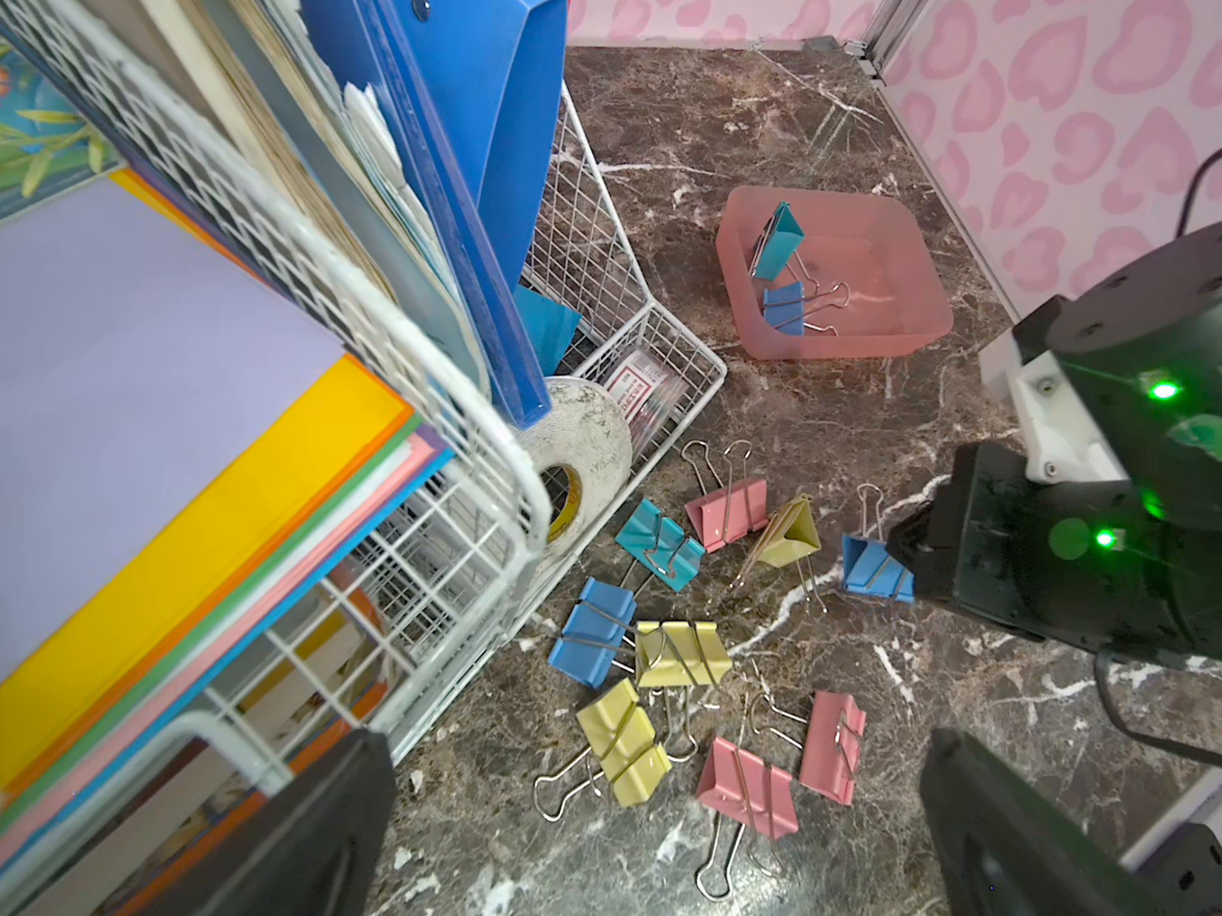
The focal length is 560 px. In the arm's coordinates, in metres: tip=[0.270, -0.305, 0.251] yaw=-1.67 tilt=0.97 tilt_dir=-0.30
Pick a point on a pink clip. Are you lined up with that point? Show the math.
Pink clip: pixel (762, 809)
Going straight down, the gripper lands at: (527, 751)
Gap right in the picture ≈ 0.124 m
Gap up in the picture ≈ -0.026 m
Picture right, in the arm's axes = (cos(yaw), sin(yaw)) = (cos(-1.67), sin(-1.67)) = (-0.099, -0.995)
Picture up, in the arm's axes = (-sin(yaw), cos(yaw)) = (0.995, -0.099)
Move = gap right × picture right + gap up × picture up = 0.124 × (-0.099, -0.995) + (-0.026) × (0.995, -0.099) = (-0.038, -0.121) m
New position = tip + move = (0.270, -0.305) + (-0.038, -0.121) = (0.232, -0.426) m
Distance to move = √((-0.038)² + (-0.121)²) = 0.127 m
Lined up (within 0.02 m)? 0.127 ≥ 0.02, so no
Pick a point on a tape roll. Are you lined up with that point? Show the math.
Tape roll: pixel (577, 443)
Going straight down, the gripper lands at: (527, 751)
Gap right in the picture ≈ 0.005 m
Gap up in the picture ≈ 0.134 m
Picture right, in the arm's axes = (cos(yaw), sin(yaw)) = (cos(-1.67), sin(-1.67)) = (-0.099, -0.995)
Picture up, in the arm's axes = (-sin(yaw), cos(yaw)) = (0.995, -0.099)
Move = gap right × picture right + gap up × picture up = 0.005 × (-0.099, -0.995) + 0.134 × (0.995, -0.099) = (0.133, -0.018) m
New position = tip + move = (0.270, -0.305) + (0.133, -0.018) = (0.403, -0.323) m
Distance to move = √(0.133² + (-0.018)²) = 0.134 m
Lined up (within 0.02 m)? 0.134 ≥ 0.02, so no
